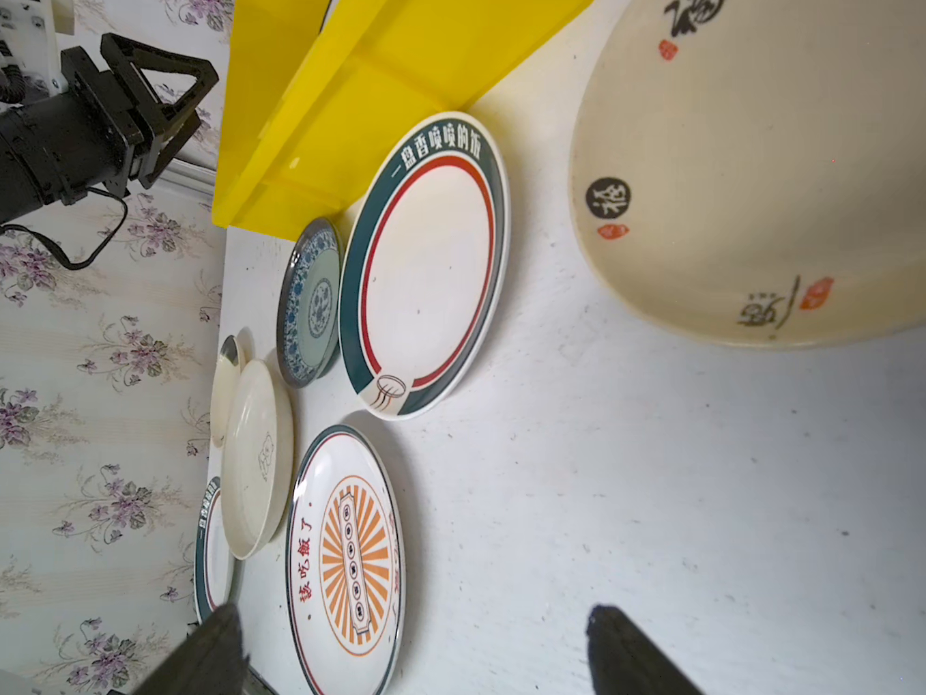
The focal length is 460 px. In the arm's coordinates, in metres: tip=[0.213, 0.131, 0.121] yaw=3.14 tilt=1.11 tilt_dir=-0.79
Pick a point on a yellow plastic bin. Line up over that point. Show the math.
Yellow plastic bin: at (431, 30)
Going straight down, the gripper lands at: (677, 565)
Gap right in the image ≈ -0.062 m
Gap up in the image ≈ 0.233 m
Image right, in the arm's axes = (cos(yaw), sin(yaw)) = (cos(3.14), sin(3.14)) = (-1.000, 0.002)
Image up, in the arm's axes = (-sin(yaw), cos(yaw)) = (-0.002, -1.000)
Move = gap right × image right + gap up × image up = -0.062 × (-1.000, 0.002) + 0.233 × (-0.002, -1.000) = (0.062, -0.233) m
Goal = tip + move = (0.213, 0.131) + (0.062, -0.233) = (0.275, -0.102) m
Distance to move = √(0.062² + (-0.233)²) = 0.241 m
Lined up before moving (within 0.02 m)? 0.241 ≥ 0.02, so no
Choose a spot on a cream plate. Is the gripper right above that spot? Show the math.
Cream plate: at (431, 235)
Going straight down, the gripper lands at: (677, 565)
Gap right in the image ≈ -0.128 m
Gap up in the image ≈ 0.171 m
Image right, in the arm's axes = (cos(yaw), sin(yaw)) = (cos(3.14), sin(3.14)) = (-1.000, 0.002)
Image up, in the arm's axes = (-sin(yaw), cos(yaw)) = (-0.002, -1.000)
Move = gap right × image right + gap up × image up = -0.128 × (-1.000, 0.002) + 0.171 × (-0.002, -1.000) = (0.128, -0.171) m
Goal = tip + move = (0.213, 0.131) + (0.128, -0.171) = (0.341, -0.040) m
Distance to move = √(0.128² + (-0.171)²) = 0.214 m
Lined up (within 0.02 m)? 0.214 ≥ 0.02, so no
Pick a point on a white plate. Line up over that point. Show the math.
White plate: at (344, 576)
Going straight down, the gripper lands at: (677, 565)
Gap right in the image ≈ -0.241 m
Gap up in the image ≈ -0.038 m
Image right, in the arm's axes = (cos(yaw), sin(yaw)) = (cos(3.14), sin(3.14)) = (-1.000, 0.002)
Image up, in the arm's axes = (-sin(yaw), cos(yaw)) = (-0.002, -1.000)
Move = gap right × image right + gap up × image up = -0.241 × (-1.000, 0.002) + (-0.038) × (-0.002, -1.000) = (0.241, 0.038) m
Goal = tip + move = (0.213, 0.131) + (0.241, 0.038) = (0.454, 0.169) m
Distance to move = √(0.241² + 0.038²) = 0.244 m
Lined up before moving (within 0.02 m)? 0.244 ≥ 0.02, so no
